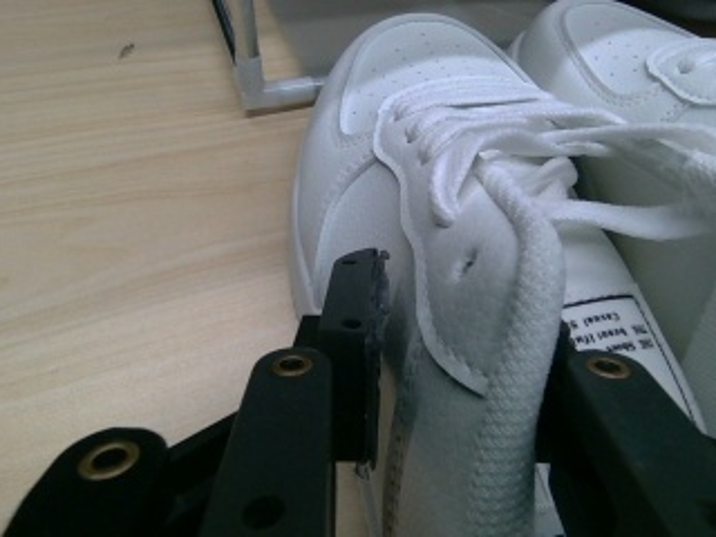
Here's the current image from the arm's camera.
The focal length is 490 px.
Out of pixel [39, 146] and pixel [72, 383], closest to the camera is pixel [72, 383].
The z-distance from the camera to pixel [110, 305] is 180 millimeters.
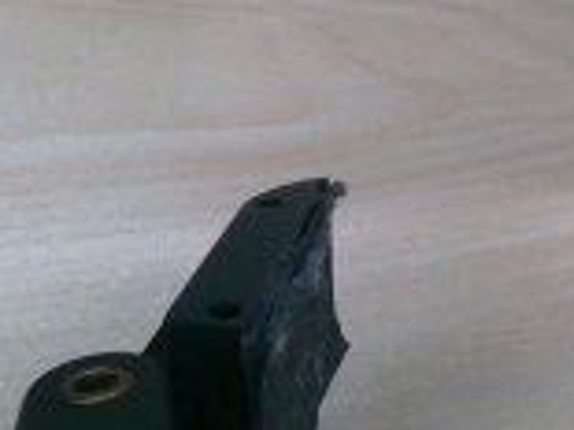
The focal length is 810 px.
The z-distance from the camera to pixel [261, 72] is 159 millimeters.
